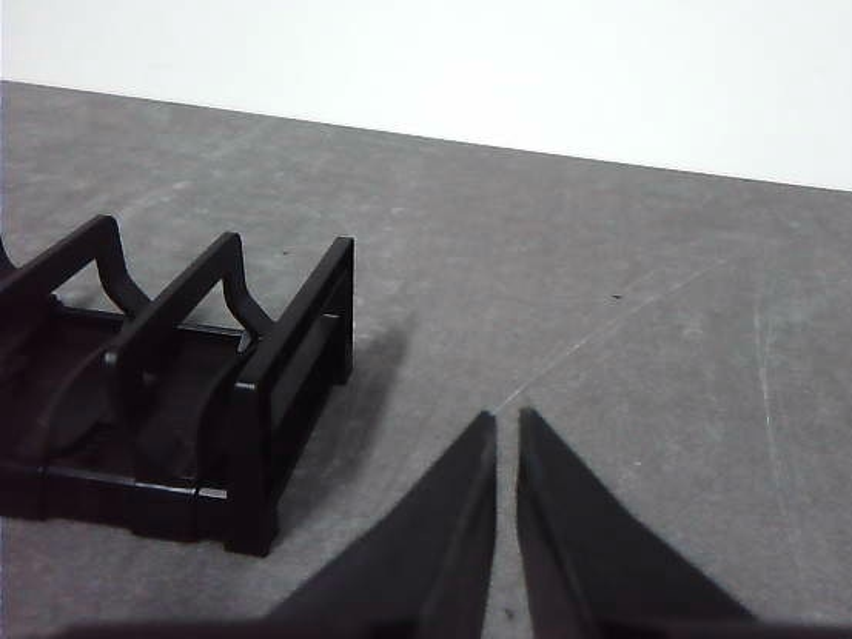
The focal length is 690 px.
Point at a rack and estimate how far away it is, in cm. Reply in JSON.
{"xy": [233, 410], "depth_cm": 22.8}
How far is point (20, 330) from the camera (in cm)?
33.1
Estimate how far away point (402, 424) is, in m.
0.332
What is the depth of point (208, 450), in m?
0.268
